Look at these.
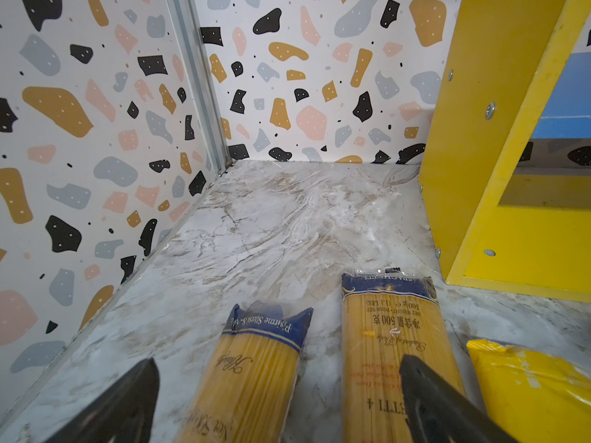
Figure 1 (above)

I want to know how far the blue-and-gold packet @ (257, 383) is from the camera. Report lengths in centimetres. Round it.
16 cm
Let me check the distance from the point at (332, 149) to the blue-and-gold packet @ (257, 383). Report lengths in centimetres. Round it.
42 cm
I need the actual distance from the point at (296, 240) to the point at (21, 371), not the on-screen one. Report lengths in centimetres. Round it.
31 cm
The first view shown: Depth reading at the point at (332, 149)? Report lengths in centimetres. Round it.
50 cm
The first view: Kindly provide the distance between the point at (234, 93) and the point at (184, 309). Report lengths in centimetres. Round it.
39 cm
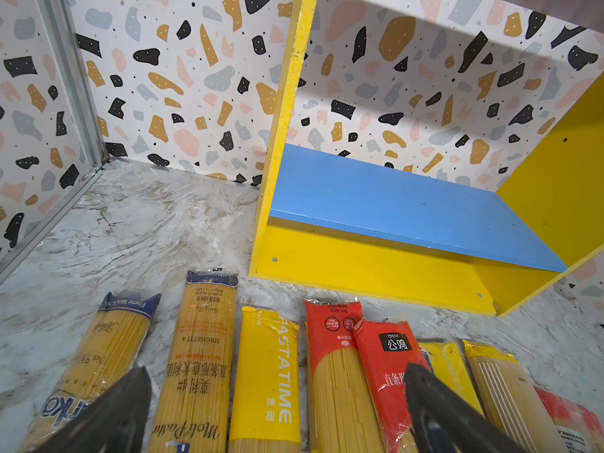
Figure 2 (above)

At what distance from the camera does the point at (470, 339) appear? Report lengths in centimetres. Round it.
47 cm
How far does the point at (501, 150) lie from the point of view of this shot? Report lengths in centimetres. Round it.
64 cm
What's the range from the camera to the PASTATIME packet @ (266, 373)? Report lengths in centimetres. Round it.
30 cm
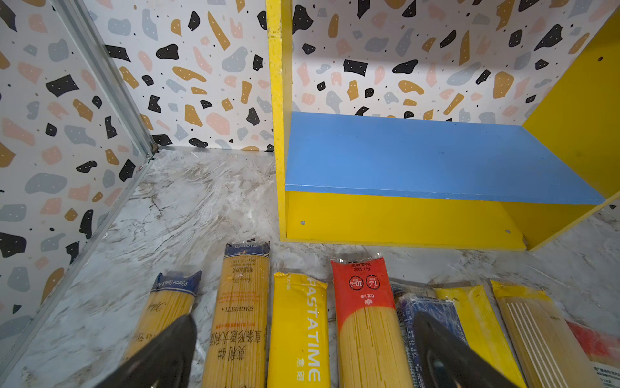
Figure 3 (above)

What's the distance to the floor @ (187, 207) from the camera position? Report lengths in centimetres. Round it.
46 cm
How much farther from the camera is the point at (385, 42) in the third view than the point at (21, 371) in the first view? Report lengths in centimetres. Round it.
21 cm
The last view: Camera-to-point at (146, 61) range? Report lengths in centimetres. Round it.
46 cm
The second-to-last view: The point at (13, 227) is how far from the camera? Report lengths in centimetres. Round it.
38 cm
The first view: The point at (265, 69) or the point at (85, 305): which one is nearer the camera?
The point at (85, 305)
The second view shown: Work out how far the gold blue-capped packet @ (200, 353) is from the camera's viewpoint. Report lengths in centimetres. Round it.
29 cm
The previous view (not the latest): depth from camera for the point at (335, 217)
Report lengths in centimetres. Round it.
37 cm
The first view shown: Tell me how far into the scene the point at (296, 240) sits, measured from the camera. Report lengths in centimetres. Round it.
31 cm
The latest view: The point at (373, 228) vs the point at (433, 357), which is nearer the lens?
The point at (433, 357)
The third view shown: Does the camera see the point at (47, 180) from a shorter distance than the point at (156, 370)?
No
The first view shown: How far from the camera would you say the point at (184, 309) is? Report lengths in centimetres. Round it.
24 cm
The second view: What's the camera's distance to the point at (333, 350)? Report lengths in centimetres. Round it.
33 cm
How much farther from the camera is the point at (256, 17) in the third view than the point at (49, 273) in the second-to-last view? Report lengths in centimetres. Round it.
8 cm
